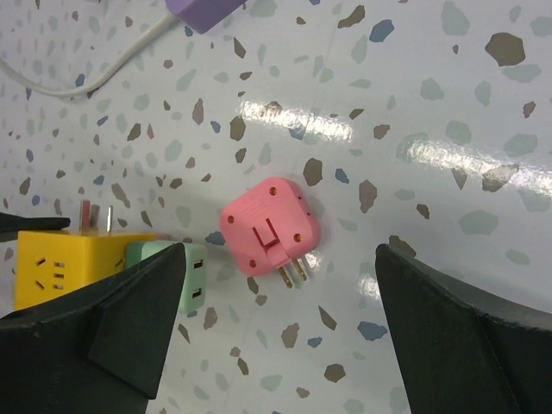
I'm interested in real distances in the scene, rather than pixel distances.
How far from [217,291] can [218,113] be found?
0.464 feet

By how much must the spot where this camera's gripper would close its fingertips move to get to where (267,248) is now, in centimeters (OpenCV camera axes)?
(-0.9, 0.8, 8.9)

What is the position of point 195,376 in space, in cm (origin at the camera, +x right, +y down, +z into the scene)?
(-7.5, 14.0, 28.7)

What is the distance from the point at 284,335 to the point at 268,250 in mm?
67

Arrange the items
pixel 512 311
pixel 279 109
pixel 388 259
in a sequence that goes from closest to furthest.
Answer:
1. pixel 512 311
2. pixel 388 259
3. pixel 279 109

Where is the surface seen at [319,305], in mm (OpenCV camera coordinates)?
(26, 65, 237)

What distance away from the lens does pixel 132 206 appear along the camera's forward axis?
311 mm

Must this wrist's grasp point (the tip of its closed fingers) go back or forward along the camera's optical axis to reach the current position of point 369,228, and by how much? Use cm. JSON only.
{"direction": "forward", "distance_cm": 7.1}

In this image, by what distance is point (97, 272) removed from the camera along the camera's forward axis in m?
0.19

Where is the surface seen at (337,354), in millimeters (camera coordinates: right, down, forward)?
(38, 98, 233)

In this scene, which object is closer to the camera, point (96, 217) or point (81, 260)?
point (81, 260)

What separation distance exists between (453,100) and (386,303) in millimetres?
133

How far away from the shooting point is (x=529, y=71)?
0.18 meters

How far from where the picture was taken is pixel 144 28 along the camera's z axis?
0.30 m

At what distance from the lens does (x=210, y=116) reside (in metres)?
0.27

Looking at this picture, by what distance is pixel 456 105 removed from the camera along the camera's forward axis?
19.6 centimetres

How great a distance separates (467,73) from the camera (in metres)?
0.19

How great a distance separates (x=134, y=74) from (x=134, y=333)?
27.6 cm

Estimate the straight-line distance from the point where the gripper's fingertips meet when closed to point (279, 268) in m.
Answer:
0.09

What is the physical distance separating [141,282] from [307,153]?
0.525 feet

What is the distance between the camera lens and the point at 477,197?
7.62 inches

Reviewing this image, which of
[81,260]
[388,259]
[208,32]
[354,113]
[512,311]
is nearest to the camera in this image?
[512,311]

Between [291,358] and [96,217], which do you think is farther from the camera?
[96,217]

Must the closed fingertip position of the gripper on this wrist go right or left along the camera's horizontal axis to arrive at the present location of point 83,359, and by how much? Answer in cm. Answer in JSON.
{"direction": "left", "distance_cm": 4.2}

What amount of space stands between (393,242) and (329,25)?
0.495 ft

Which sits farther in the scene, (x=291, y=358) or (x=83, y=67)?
(x=83, y=67)

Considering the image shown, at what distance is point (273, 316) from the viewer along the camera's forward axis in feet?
0.83
